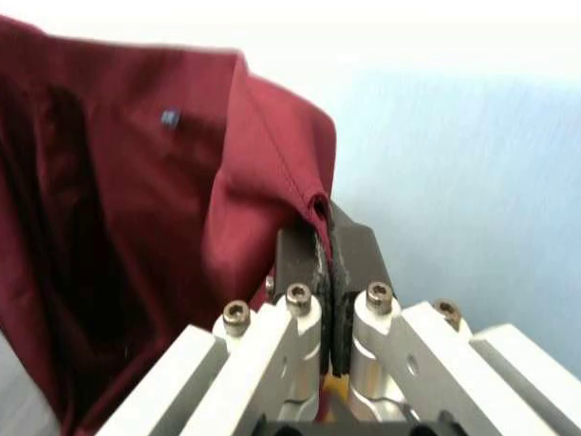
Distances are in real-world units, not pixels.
Euclidean the spot at (x=448, y=166)–the spot at (x=387, y=206): 4.3 in
Euclidean the spot at (x=505, y=248)–the spot at (x=419, y=294): 5.9 in
Euclidean the spot at (x=518, y=285)–the spot at (x=536, y=315): 1.7 in
distance from camera to the spot at (x=536, y=315): 17.9 in
front-most of the spot at (x=574, y=47), the spot at (x=505, y=248): the spot at (x=574, y=47)
the spot at (x=518, y=285) depth from viewpoint: 17.9 in
